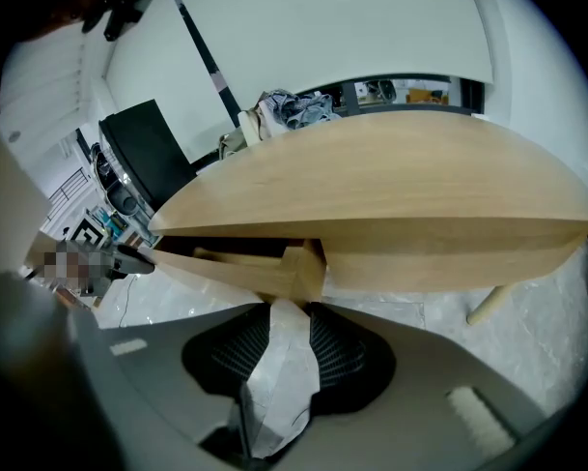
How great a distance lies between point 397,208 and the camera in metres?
0.064

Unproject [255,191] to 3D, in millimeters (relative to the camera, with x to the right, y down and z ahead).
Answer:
(-37, -43, 134)

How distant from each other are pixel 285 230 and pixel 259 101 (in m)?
0.810

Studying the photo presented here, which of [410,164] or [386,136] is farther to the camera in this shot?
[386,136]

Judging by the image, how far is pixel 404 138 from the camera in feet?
0.392

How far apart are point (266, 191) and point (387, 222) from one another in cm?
9.7

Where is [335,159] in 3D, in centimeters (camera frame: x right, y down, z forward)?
(4.0, -7.3, 12.7)

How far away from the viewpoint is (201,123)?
0.915 metres

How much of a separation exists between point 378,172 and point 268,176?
109 mm

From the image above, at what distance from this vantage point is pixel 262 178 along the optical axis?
154 millimetres

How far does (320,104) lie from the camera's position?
67.9 centimetres

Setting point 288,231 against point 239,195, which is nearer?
point 288,231

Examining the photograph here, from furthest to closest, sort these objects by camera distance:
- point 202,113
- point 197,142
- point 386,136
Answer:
1. point 197,142
2. point 202,113
3. point 386,136

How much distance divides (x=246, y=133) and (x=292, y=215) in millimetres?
967

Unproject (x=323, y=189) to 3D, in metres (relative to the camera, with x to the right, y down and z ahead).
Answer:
(0.021, -0.032, 0.096)

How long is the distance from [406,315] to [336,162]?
47.0 centimetres

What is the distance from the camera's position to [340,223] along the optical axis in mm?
75

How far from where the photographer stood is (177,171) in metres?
0.748

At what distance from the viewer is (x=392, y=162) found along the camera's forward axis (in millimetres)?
93

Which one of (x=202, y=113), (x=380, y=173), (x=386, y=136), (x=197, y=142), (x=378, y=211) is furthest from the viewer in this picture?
(x=197, y=142)

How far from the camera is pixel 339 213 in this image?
2.97 inches

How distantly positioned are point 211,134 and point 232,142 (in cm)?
40.1

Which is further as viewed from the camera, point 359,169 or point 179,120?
point 179,120
